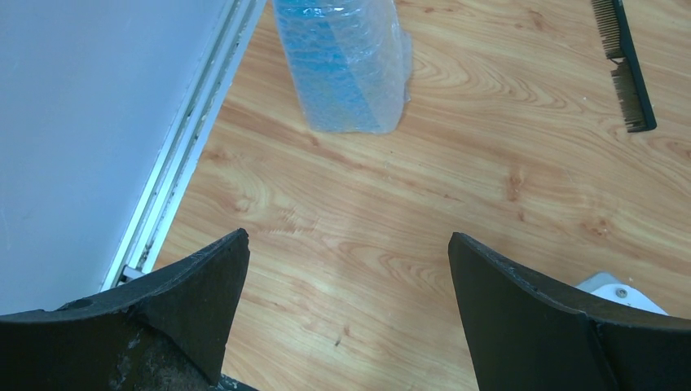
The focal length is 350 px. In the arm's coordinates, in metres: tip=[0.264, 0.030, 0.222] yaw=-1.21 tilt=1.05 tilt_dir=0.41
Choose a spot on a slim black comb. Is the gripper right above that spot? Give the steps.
Slim black comb: at (625, 77)
Where the gripper would land: (367, 248)
Error right in the picture: about 0.263 m
Error up in the picture: about 0.174 m
Picture right, in the arm's axes = (cos(yaw), sin(yaw)) = (cos(-1.21), sin(-1.21)) = (0.353, -0.936)
Picture up, in the arm's axes = (-sin(yaw), cos(yaw)) = (0.936, 0.353)
Move = error right * picture right + error up * picture up = 0.263 * (0.353, -0.936) + 0.174 * (0.936, 0.353) = (0.256, -0.185) m
Goal = tip + move = (0.264, 0.030) + (0.256, -0.185) = (0.520, -0.155) m
Distance to move = sqrt(0.256^2 + (-0.185)^2) = 0.316 m
Lined up (within 0.02 m)? 0.316 >= 0.02, so no
